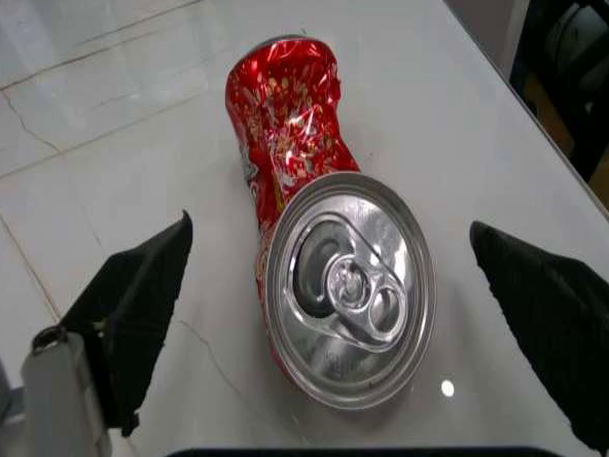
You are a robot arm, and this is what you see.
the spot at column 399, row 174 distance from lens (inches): 6.7
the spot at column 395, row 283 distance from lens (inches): 4.6
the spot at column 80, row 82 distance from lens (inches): 10.9
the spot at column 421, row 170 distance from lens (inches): 6.7
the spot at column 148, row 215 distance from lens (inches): 7.1
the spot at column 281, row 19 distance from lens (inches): 11.2
